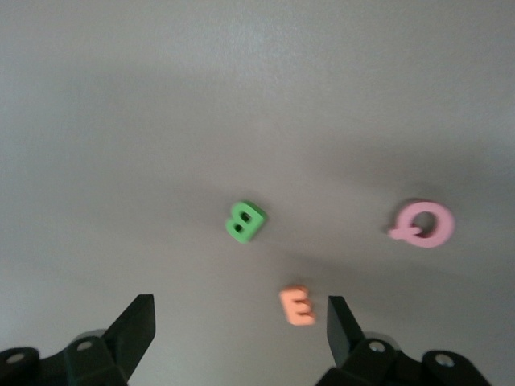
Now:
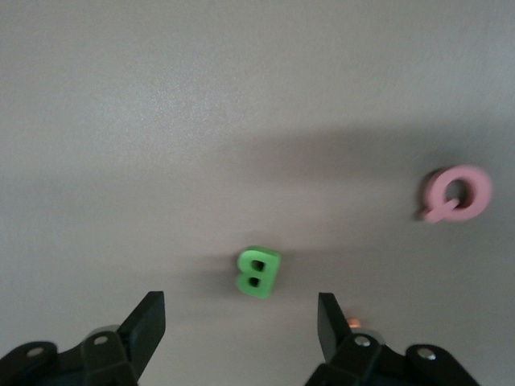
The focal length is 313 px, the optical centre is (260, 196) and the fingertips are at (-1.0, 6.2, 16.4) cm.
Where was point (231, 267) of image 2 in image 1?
[225, 209]
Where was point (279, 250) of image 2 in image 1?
[267, 212]
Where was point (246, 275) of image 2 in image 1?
[234, 220]
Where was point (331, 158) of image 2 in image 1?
[334, 157]
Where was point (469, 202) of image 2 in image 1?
[429, 234]
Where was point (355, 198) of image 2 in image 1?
[341, 195]
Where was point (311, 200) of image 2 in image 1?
[305, 184]
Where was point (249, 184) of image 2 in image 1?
[262, 152]
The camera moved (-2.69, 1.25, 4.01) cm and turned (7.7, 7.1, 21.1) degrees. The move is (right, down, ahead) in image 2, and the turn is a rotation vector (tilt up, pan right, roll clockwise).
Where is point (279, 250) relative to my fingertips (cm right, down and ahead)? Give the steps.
Same point in image 1: (267, 212)
Lens distortion: small
Without the rotation = (267, 212) rotated by (-7.7, -7.1, -21.1) degrees = (242, 257)
Shift in x = 242 - 279 = -37 px
Pixels from centre = 242 - 260 = -18 px
Depth = (focal length · move right - pixels from centre · move ahead) / shift = (313 · (-2.69) - (-18) · 4.01) / (-37) = (-841.97 - (-72.18)) / (-37) = -769.79 / (-37) = 20.8 cm
Right of the camera = (x - centre x) · depth / focal length = (279 - 260) · 20.8 / 313 = 1.3 cm
Down from the camera = (y - centre y) · depth / focal length = (250 - 196) · 20.8 / 313 = 3.6 cm
From the fingertips = (right, down, depth) - fingertips = (1.3, 3.6, 20.8) - (-1.0, 6.2, 16.4) = (2.3, -2.6, 4.4) cm
Between the fingers? no
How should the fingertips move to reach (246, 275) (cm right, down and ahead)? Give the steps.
Same point in image 1: (234, 220)
Lens distortion: small
Without the rotation = (234, 220) rotated by (-7.7, -7.1, -21.1) degrees = (213, 278)
Shift in x = 213 - 246 = -33 px
Pixels from centre = 213 - 260 = -47 px
Depth = (focal length · move right - pixels from centre · move ahead) / shift = (313 · (-2.69) - (-47) · 4.01) / (-33) = (-841.97 - (-188.47)) / (-33) = -653.5 / (-33) = 19.8 cm
Right of the camera = (x - centre x) · depth / focal length = (246 - 260) · 19.8 / 313 = -0.9 cm
Down from the camera = (y - centre y) · depth / focal length = (275 - 196) · 19.8 / 313 = 5.0 cm
From the fingertips = (right, down, depth) - fingertips = (-0.9, 5.0, 19.8) - (-1.0, 6.2, 16.4) = (0.1, -1.2, 3.4) cm
Between the fingers? no
